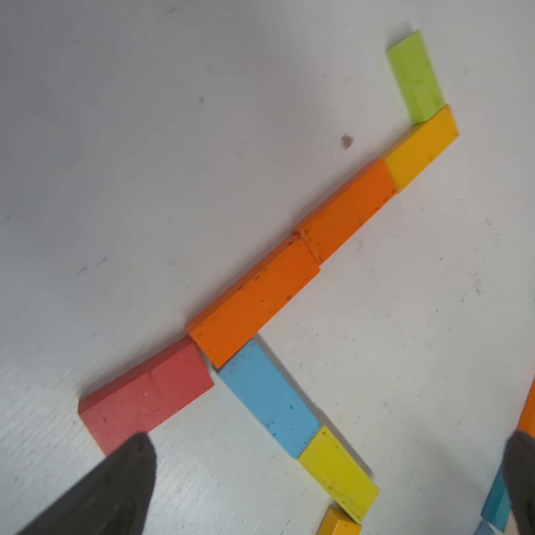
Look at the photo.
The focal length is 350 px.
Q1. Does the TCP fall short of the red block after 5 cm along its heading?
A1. yep

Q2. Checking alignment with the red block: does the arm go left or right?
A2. left

